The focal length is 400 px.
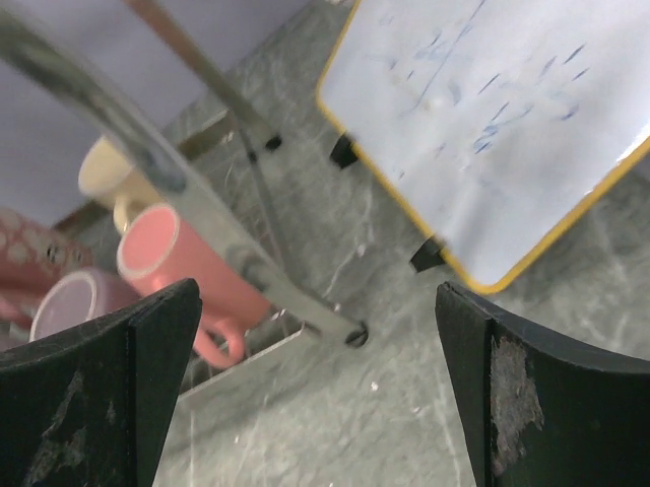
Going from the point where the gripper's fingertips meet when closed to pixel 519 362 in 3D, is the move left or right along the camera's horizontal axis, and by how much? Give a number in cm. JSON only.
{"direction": "right", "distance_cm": 4.2}

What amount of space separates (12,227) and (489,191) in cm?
43.6

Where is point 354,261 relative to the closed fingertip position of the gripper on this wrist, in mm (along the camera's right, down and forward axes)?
(24, 2, 225)

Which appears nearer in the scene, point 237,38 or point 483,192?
point 483,192

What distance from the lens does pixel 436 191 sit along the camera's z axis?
1.056 ft

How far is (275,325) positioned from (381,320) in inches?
4.12

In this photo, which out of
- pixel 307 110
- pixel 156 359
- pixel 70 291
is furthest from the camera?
pixel 307 110

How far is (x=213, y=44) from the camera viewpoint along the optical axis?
0.565m

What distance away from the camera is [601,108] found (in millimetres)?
234

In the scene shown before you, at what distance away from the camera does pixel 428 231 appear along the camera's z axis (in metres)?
0.328

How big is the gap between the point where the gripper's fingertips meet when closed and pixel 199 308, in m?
0.049

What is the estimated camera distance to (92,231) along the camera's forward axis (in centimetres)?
56.0

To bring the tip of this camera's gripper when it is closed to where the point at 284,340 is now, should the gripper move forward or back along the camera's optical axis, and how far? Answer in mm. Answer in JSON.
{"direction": "forward", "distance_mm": 132}

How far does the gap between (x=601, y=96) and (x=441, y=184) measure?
119 millimetres

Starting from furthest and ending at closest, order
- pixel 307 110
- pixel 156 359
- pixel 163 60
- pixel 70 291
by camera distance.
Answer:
pixel 163 60 → pixel 307 110 → pixel 70 291 → pixel 156 359

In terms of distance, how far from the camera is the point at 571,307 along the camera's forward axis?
0.287 m

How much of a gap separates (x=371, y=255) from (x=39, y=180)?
0.503m

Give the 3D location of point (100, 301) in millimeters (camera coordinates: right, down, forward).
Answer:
(-172, 45, 293)

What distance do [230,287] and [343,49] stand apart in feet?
0.898

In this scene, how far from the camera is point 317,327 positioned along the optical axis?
294 mm

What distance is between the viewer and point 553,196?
254 millimetres

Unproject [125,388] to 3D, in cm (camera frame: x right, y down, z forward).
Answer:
(-5.0, 3.6, 9.6)

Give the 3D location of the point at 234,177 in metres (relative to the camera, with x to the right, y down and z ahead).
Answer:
(-0.121, -0.078, 0.489)

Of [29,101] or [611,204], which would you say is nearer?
[611,204]

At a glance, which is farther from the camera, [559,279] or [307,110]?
[307,110]

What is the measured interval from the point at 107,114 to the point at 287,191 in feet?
0.919

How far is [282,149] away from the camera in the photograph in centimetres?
47.5
